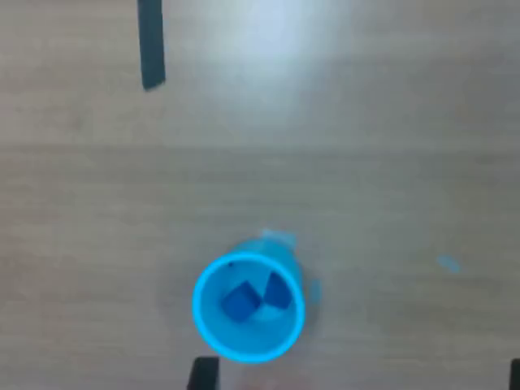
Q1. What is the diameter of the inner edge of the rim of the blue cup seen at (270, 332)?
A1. roughly 9.3 centimeters

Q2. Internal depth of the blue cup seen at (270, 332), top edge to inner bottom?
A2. roughly 7.2 centimeters

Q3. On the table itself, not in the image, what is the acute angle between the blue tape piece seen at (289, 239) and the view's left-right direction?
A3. roughly 19°

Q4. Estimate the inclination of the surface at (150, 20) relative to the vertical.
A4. roughly 90°

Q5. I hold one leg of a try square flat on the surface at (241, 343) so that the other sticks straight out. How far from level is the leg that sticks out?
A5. roughly 1°

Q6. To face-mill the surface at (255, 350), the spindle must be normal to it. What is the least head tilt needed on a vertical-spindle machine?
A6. roughly 88°

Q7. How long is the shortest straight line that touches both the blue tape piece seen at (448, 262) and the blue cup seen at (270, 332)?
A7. roughly 12.3 centimeters

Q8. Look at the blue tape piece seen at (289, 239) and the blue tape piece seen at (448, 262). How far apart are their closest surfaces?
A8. roughly 13.1 centimeters

